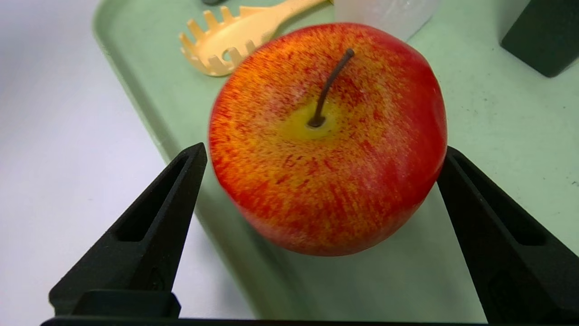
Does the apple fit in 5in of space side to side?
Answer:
Yes.
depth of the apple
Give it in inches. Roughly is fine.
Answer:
3
